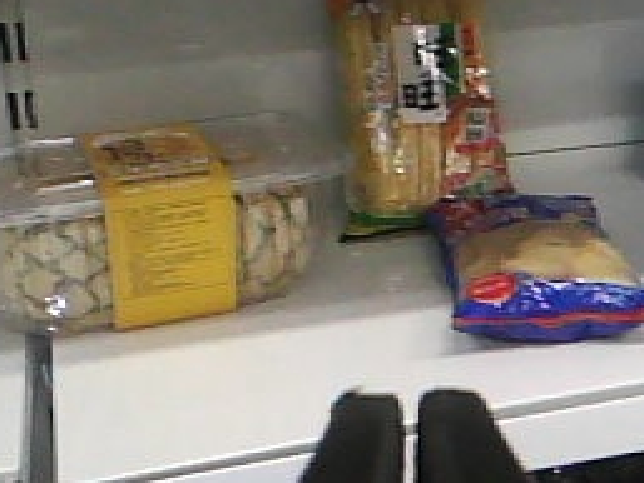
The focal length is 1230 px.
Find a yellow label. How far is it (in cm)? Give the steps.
Location: (164, 181)
Opposite edges: (108, 232), (234, 209)
Span in pixels = sqrt((234 - 108)^2 + (232 - 209)^2) = 128 px
Real span ≈ 7.2 cm
Distance = focal length * real span / span in pixels = 1230 * 7.2 / 128 = 69.2 cm
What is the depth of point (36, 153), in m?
0.783
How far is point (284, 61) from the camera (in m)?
0.921
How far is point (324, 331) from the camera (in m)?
0.724
